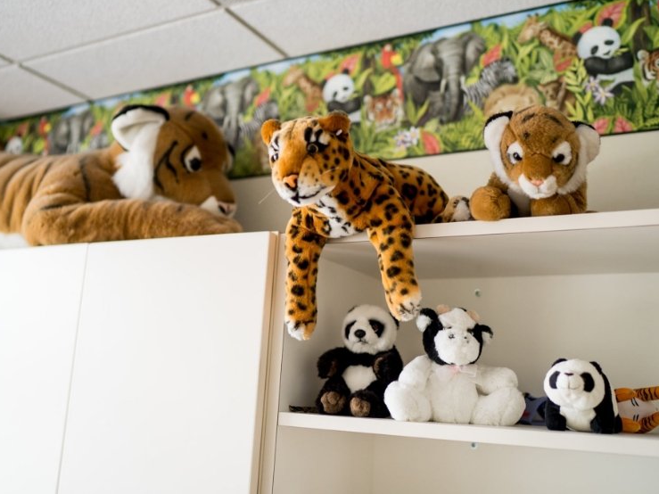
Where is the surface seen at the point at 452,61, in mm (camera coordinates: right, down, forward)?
(299, -449, 1458)

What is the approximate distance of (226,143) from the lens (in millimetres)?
1673

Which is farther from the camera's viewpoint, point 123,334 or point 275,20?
point 275,20

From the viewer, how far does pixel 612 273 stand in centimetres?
118

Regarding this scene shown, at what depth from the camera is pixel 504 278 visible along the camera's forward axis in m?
1.28

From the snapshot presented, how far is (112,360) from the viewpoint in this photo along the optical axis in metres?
1.22

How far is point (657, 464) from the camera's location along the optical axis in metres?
1.09

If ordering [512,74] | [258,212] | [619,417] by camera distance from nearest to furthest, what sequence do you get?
[619,417]
[512,74]
[258,212]

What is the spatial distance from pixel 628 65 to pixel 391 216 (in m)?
0.68

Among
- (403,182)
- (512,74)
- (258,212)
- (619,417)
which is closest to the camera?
(619,417)

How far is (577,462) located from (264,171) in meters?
1.04

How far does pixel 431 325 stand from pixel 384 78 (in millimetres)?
747

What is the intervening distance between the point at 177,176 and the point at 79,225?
28cm

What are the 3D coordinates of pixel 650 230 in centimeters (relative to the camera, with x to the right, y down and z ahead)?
(46, -2, 86)

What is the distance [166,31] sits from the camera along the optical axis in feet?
5.15

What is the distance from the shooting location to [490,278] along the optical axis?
1294mm

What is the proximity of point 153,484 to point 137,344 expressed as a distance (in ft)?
0.86

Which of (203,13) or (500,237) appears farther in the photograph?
(203,13)

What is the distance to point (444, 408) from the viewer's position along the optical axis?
1.00m

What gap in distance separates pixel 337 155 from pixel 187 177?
73cm

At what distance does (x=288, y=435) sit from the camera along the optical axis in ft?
3.58

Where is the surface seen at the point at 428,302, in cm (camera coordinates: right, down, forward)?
(22, 12, 134)

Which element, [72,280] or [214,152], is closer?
[72,280]
